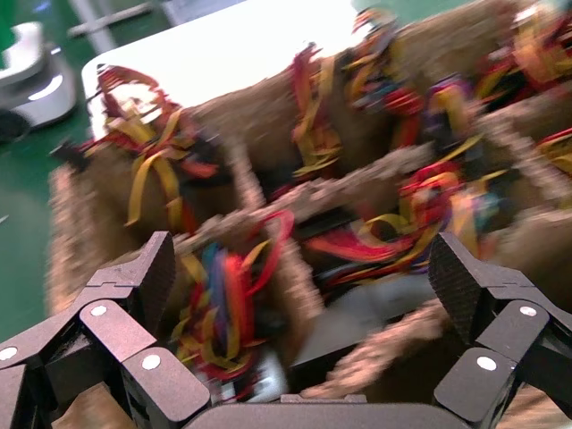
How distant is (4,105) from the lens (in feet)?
4.680

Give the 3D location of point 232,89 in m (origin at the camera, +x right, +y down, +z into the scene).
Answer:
(-0.039, -0.090, 0.282)

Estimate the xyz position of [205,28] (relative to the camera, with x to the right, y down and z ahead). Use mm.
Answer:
(-163, -374, 778)

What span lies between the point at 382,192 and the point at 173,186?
15.3cm

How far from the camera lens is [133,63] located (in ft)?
2.476

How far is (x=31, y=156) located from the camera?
4.915ft

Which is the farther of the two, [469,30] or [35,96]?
[35,96]

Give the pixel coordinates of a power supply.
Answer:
(382, 313)

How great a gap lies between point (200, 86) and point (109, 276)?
0.611 metres

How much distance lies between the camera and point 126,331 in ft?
0.290

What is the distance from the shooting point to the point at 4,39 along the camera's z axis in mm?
1251

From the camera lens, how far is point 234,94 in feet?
0.919

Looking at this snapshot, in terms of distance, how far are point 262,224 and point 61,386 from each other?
184 mm

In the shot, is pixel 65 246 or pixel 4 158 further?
pixel 4 158

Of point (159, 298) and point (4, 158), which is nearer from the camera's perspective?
point (159, 298)

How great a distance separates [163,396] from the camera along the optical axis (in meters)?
0.071

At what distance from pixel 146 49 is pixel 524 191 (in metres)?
0.752

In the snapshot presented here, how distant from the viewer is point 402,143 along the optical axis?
300mm
